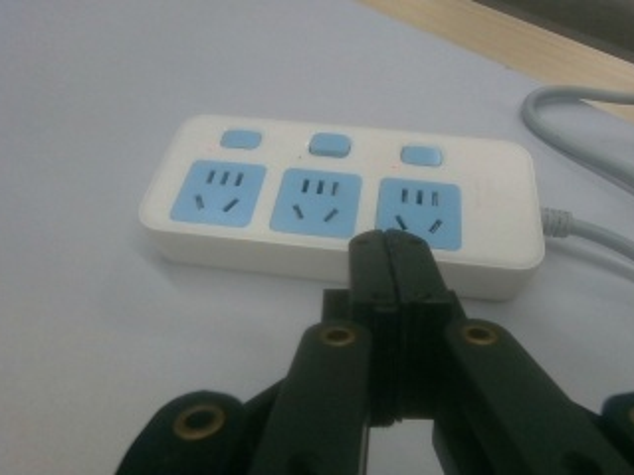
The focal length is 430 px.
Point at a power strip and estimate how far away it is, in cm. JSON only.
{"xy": [268, 189], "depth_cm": 18.4}
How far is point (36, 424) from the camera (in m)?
0.16
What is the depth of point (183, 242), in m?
0.18
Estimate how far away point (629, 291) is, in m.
0.19
